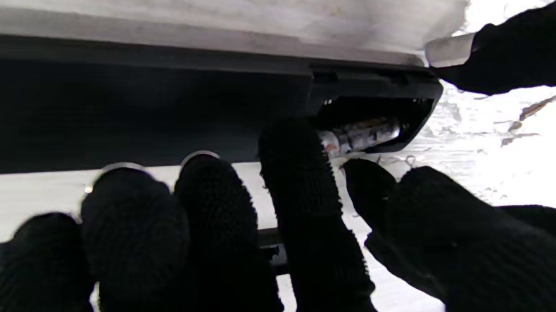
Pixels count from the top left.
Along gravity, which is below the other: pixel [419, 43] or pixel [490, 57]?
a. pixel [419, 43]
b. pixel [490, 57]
a
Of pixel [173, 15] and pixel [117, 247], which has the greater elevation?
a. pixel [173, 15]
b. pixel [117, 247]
b
